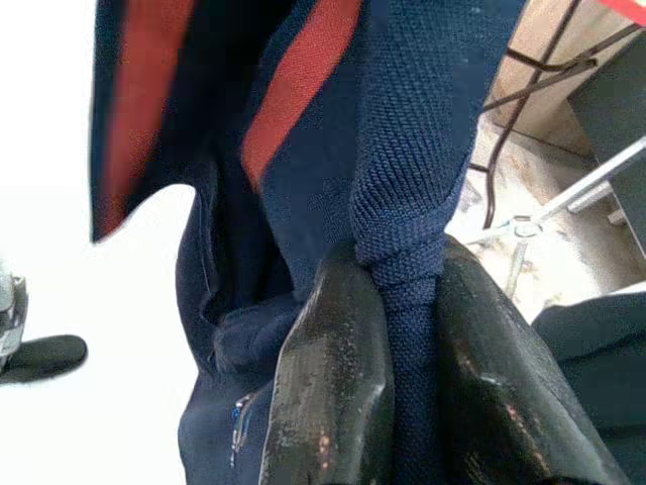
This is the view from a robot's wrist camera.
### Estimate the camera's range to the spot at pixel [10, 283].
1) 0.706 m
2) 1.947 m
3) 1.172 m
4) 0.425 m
4

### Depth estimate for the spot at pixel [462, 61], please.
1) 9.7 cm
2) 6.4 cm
2

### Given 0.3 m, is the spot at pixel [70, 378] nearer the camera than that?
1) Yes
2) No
2

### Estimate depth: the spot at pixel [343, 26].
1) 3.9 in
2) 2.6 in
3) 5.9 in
1

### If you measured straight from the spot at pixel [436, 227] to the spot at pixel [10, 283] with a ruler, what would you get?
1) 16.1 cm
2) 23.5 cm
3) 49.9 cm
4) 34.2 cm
3

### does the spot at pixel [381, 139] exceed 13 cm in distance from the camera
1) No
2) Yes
1

